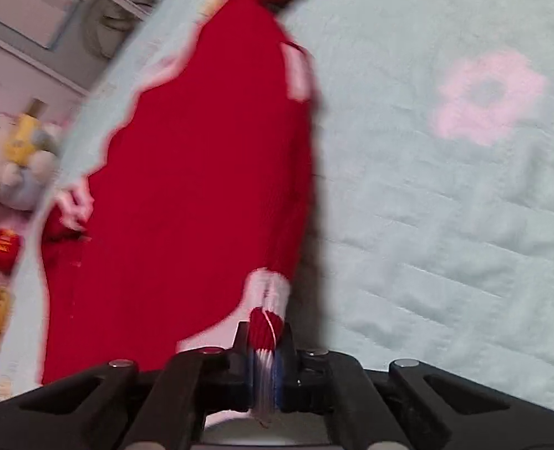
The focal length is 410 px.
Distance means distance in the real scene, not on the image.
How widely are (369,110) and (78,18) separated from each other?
258.7 cm

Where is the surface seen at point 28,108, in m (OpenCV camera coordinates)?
(-1.481, -0.708, 2.074)

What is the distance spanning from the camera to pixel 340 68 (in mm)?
246

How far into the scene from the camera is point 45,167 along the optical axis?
1.354m

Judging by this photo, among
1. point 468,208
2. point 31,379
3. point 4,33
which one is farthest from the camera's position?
point 4,33

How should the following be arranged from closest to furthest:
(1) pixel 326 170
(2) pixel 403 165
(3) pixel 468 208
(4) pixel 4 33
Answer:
(3) pixel 468 208
(2) pixel 403 165
(1) pixel 326 170
(4) pixel 4 33

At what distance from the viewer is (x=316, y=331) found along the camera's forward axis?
0.167 m

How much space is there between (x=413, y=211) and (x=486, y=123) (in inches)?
1.87

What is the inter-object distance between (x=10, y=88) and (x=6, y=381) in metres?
2.066

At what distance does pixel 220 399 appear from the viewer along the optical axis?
9.2cm

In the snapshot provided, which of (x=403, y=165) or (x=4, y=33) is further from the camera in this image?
(x=4, y=33)

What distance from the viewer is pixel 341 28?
268mm

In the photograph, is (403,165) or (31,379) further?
(31,379)

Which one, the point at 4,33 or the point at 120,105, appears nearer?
the point at 120,105

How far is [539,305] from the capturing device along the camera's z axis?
102 mm

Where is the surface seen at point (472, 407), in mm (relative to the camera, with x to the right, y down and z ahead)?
(39, 36, 70)

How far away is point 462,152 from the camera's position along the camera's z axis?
151 millimetres

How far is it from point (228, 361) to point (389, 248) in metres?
0.085

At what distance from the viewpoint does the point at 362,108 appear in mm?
214

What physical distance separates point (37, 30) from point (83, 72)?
1.457 feet

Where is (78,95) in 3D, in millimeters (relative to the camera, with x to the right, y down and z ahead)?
(-1342, -888, 2479)

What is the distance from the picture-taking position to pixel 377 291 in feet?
0.504
